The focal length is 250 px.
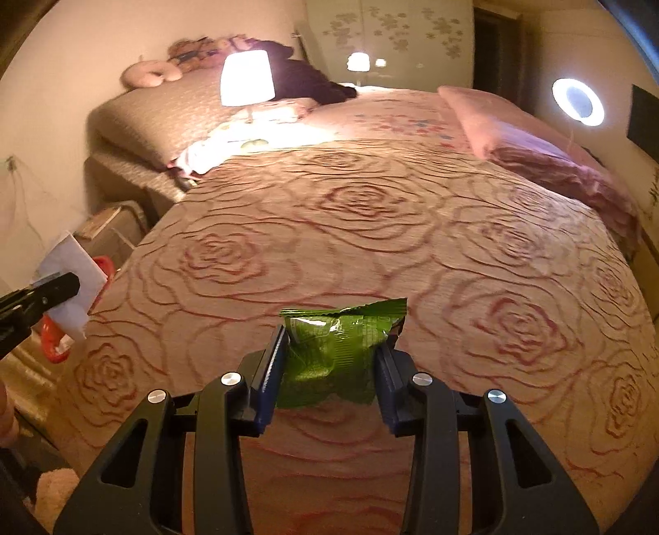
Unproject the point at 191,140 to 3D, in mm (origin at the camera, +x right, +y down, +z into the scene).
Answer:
(-565, -542, 845)

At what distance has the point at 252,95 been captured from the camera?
62.5 centimetres

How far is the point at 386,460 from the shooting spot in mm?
92

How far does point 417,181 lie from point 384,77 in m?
3.50

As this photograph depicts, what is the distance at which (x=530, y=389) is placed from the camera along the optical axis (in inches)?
4.00

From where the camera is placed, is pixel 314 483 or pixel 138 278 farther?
pixel 138 278

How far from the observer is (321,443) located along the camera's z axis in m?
0.10

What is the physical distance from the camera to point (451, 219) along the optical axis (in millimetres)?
206

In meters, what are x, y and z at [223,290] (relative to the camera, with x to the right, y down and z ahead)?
(-0.072, 0.014, 0.165)

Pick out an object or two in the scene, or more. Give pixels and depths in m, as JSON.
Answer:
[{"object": "crumpled green foil packet", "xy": [333, 346], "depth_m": 0.098}, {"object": "bed", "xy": [370, 213], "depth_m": 0.214}]

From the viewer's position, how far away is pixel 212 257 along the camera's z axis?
0.619ft

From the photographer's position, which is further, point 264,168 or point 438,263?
point 264,168

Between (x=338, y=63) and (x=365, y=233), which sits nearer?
(x=365, y=233)

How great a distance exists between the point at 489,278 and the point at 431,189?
120 millimetres

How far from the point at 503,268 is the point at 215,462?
210 millimetres

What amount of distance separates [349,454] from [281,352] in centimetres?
6.1

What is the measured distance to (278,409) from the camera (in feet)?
0.37

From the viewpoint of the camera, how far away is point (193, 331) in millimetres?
144
